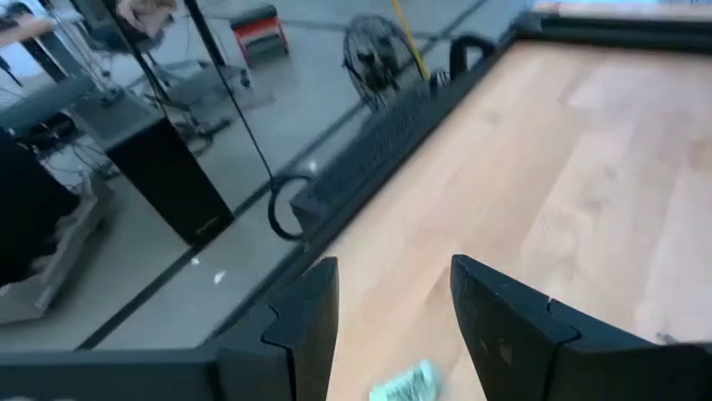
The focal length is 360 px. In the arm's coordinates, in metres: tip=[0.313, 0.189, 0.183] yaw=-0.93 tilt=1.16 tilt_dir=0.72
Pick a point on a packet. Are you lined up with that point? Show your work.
Packet: pixel (403, 383)
Where the gripper would land if lowered vertically: below the picture
Offset right in the picture ≈ -0.012 m
Offset up in the picture ≈ 0.035 m
Picture right, in the arm's axes = (cos(yaw), sin(yaw)) = (cos(-0.93), sin(-0.93)) = (0.598, -0.802)
Picture up, in the arm's axes = (-sin(yaw), cos(yaw)) = (0.802, 0.598)
Move = offset right × picture right + offset up × picture up = -0.012 × (0.598, -0.802) + 0.035 × (0.802, 0.598) = (0.021, 0.031) m
New position = tip + move = (0.313, 0.189) + (0.021, 0.031) = (0.334, 0.220) m
Length of the move = √(0.021² + 0.031²) = 0.037 m
Lined up (within 0.02 m)? 0.037 ≥ 0.02, so no
